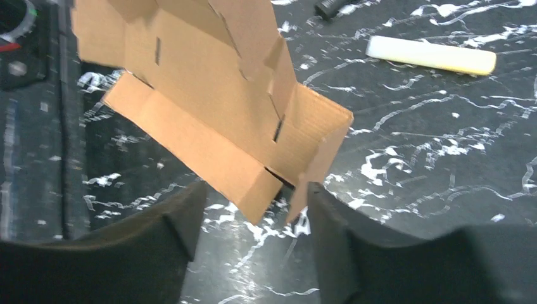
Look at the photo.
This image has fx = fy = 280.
Suppose you drive the end effector forward by 10 in. Would you still come up short of the cardboard @ x=209, y=92?
Options: Yes | No
No

What side-to-side motion aligns the claw with the cardboard @ x=209, y=92?
Options: 2.0 in to the right | 2.0 in to the left
2.0 in to the left

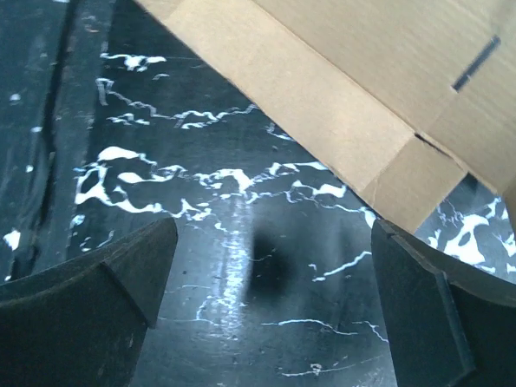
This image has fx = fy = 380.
What side-to-side motion aligns the claw with the box @ x=436, y=75?
Options: 3.4 in to the right | 3.4 in to the left
3.4 in to the right

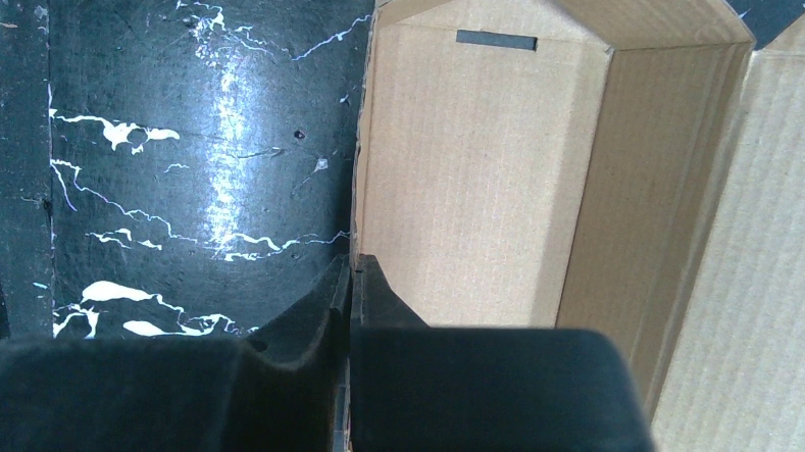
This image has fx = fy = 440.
What side-to-side motion aligns the claw with the brown corrugated cardboard box @ x=545, y=158?
Options: 2.9 in to the right | 2.9 in to the left
2.9 in to the right

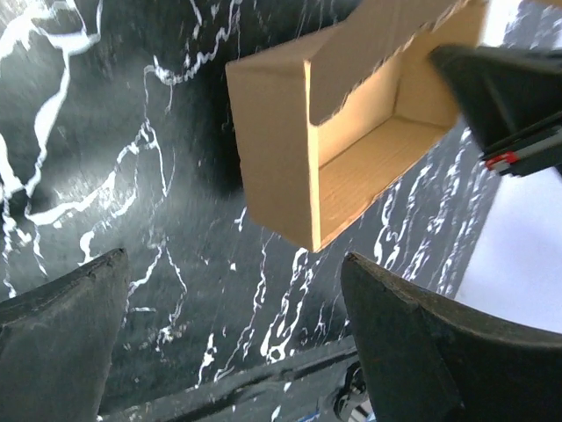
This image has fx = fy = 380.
What side-to-side motion aligns the claw with the brown corrugated cardboard box @ x=369, y=131?
Options: 4.1 in to the left | 4.1 in to the right
4.1 in to the right

